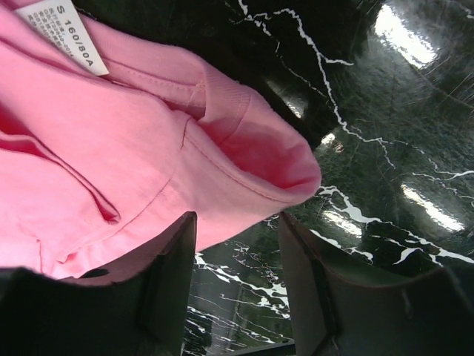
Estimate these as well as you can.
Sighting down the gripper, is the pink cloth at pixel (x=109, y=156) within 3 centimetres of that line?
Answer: no
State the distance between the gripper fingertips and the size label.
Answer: 11.5 centimetres
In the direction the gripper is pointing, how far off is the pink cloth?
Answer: 3.3 centimetres
